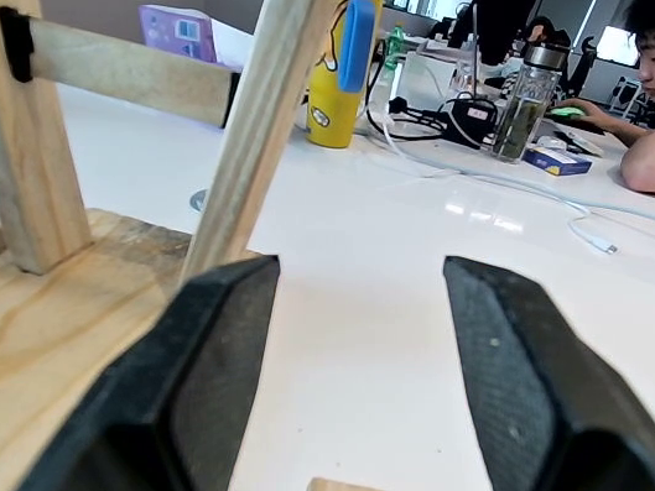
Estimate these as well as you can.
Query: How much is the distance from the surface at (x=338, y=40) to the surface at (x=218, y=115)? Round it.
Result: I'd say 35cm.
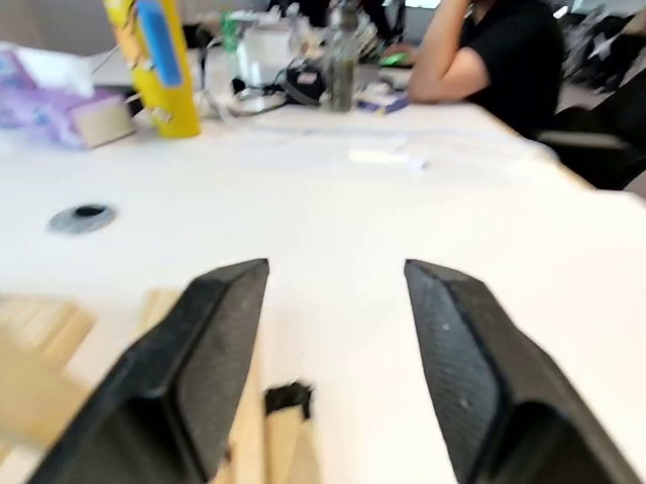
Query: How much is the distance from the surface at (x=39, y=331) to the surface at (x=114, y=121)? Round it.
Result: I'd say 40cm.
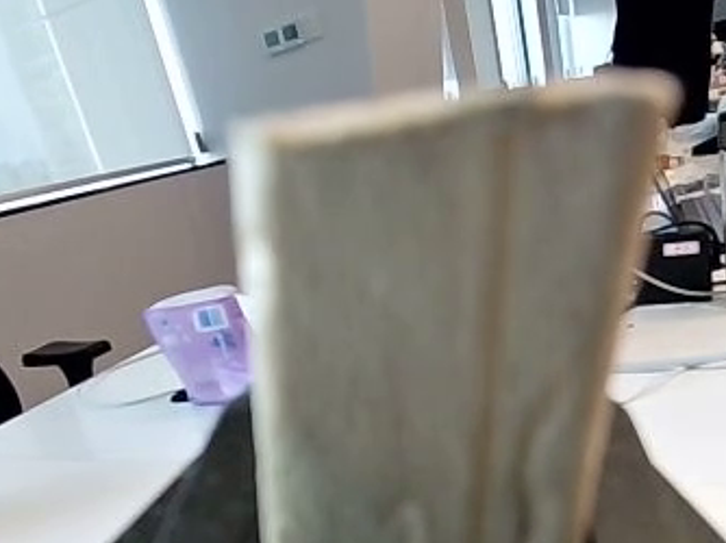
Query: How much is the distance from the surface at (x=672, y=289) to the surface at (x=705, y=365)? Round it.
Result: I'd say 17cm.
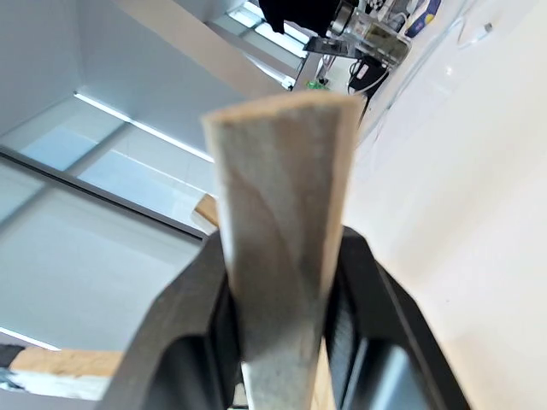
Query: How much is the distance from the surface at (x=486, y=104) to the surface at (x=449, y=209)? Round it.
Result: I'd say 13cm.
